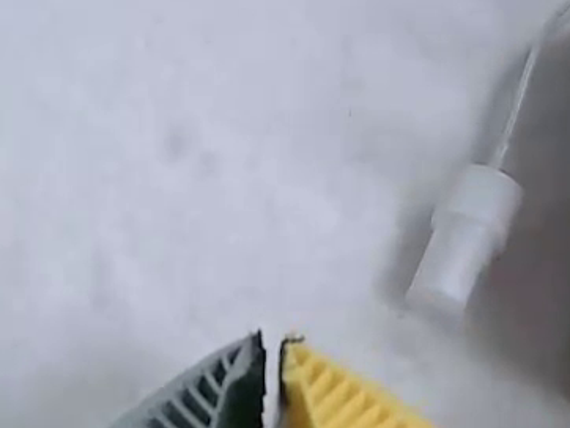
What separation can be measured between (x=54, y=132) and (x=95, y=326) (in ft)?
0.238

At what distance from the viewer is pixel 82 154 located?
232 mm

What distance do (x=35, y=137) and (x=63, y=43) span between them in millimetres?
42

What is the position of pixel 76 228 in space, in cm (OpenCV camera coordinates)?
(-6.3, 0.5, 21.8)

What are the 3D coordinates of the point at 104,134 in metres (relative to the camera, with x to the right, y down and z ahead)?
(-0.059, -0.026, 0.236)

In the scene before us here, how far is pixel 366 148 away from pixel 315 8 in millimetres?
66

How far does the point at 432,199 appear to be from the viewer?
211 millimetres

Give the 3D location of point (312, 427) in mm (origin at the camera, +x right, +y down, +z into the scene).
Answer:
(4, 34, 112)

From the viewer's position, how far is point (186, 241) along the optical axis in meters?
0.212

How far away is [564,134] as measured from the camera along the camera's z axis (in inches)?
8.60

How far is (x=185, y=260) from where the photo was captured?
0.209 m

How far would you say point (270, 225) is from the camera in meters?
0.212

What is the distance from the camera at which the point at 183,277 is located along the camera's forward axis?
0.676 ft

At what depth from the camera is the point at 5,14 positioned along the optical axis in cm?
27.0

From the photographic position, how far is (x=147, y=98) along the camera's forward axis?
24.2cm

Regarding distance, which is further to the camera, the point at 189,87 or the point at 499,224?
the point at 189,87

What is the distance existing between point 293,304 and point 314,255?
0.016 meters

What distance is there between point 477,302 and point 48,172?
0.139 metres

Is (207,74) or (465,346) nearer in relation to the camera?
(465,346)

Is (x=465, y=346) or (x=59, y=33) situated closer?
(x=465, y=346)

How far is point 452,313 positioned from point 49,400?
110 millimetres
